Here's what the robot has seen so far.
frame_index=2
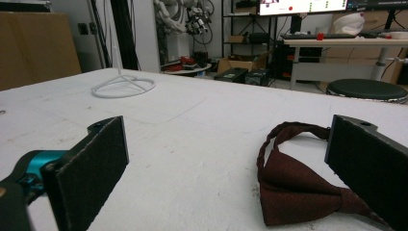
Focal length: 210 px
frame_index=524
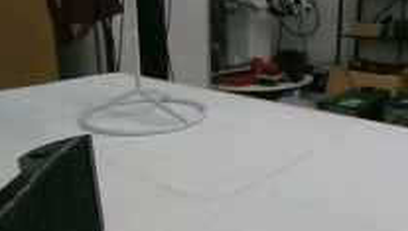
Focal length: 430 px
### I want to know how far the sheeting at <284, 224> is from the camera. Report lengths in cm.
25 cm

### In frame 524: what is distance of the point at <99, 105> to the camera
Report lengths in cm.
53 cm

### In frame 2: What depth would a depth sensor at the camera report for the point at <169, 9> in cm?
291 cm

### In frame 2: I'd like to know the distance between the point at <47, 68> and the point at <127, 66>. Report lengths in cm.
87 cm

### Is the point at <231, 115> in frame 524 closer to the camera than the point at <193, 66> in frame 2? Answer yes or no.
Yes

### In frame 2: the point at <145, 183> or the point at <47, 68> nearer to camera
The point at <145, 183>

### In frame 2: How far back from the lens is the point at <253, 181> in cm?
19 cm

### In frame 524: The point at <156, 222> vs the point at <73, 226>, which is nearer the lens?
The point at <73, 226>

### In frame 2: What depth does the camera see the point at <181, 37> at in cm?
324 cm

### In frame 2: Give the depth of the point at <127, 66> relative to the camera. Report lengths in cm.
121 cm

